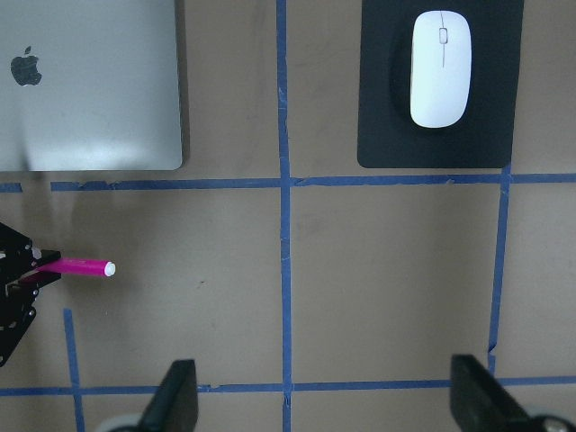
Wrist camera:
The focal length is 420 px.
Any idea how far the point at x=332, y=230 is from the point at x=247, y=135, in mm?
137 mm
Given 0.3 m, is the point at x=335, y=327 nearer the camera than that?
no
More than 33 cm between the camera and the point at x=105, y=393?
yes
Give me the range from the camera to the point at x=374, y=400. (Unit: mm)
495 mm
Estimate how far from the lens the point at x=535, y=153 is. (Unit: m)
0.447 m
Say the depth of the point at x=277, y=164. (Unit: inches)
17.5 in
